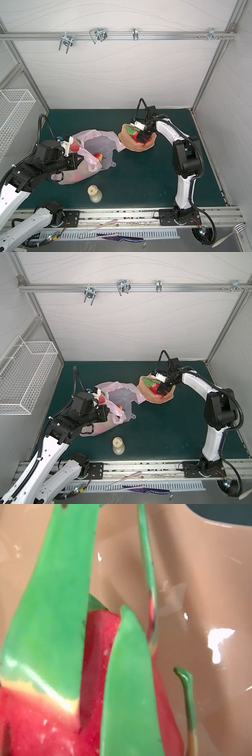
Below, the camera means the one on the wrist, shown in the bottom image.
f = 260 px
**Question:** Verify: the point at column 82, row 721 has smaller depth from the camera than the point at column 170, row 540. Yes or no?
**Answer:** Yes

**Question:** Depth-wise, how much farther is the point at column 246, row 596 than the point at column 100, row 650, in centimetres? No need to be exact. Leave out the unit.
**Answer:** 9

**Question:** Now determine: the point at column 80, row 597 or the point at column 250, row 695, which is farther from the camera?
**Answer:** point at column 250, row 695

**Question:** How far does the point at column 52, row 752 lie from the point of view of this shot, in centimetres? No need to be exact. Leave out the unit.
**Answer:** 8

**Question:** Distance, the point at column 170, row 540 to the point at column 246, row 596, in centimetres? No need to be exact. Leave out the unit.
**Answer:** 5

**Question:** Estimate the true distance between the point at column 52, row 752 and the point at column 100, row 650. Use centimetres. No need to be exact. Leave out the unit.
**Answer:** 3

